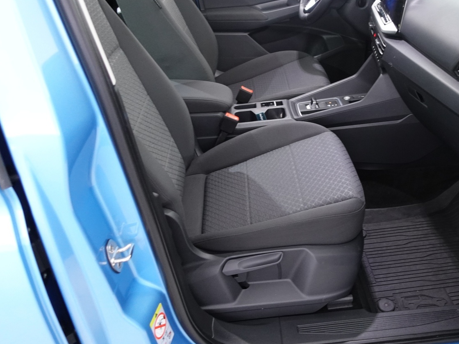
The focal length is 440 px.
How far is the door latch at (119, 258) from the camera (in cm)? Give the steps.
Endpoints: (114, 241), (114, 271)
Actual size ≈ 5.0 cm
Size in pixels = 271 - 241 = 30 px
Distance from the camera = focal length · actual size / size in pixels = 440 · 5.0 / 30 = 73.3 cm
